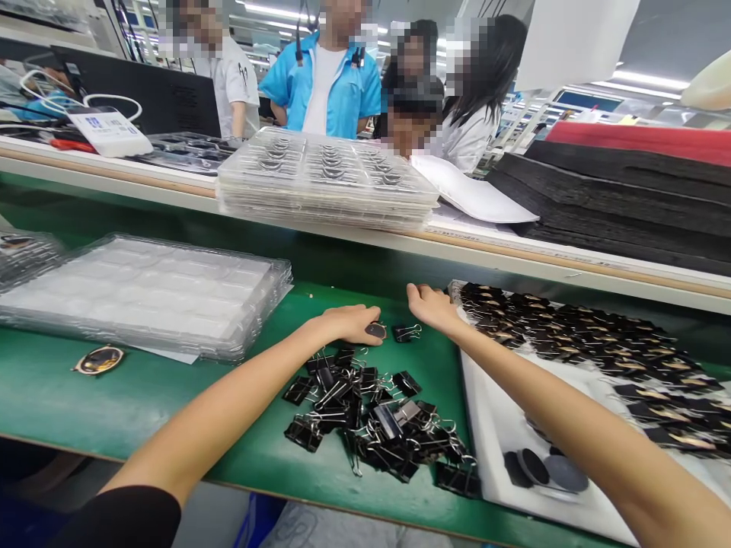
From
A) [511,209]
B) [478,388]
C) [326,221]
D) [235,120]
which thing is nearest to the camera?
[326,221]

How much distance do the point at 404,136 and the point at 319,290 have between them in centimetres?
85.6

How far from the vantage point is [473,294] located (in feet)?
1.768

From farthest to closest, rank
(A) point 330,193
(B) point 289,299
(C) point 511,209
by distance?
(B) point 289,299
(C) point 511,209
(A) point 330,193

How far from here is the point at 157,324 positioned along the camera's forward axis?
0.304 metres

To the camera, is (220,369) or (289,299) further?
(289,299)

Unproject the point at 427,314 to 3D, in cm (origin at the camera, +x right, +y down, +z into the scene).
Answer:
(9.8, 8.6, 39.8)

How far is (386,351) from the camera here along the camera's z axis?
0.422 meters

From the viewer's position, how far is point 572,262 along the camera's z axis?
36.1 centimetres

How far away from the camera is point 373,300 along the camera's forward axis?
1.730ft

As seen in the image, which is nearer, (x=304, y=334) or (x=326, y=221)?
(x=326, y=221)

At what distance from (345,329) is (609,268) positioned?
1.248ft

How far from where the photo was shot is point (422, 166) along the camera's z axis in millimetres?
442

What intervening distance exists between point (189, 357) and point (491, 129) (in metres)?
1.367

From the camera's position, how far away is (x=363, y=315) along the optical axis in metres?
0.385

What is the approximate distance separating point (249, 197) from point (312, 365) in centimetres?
31.0

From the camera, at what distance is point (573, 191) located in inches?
13.01

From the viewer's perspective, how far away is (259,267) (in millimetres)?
459

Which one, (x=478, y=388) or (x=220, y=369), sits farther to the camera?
(x=478, y=388)

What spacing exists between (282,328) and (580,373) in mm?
522

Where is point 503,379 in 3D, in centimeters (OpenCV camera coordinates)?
(16.5, 16.9, 30.7)

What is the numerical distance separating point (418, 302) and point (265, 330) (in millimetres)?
266

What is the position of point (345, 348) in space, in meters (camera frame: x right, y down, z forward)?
(-0.034, 0.162, 0.392)
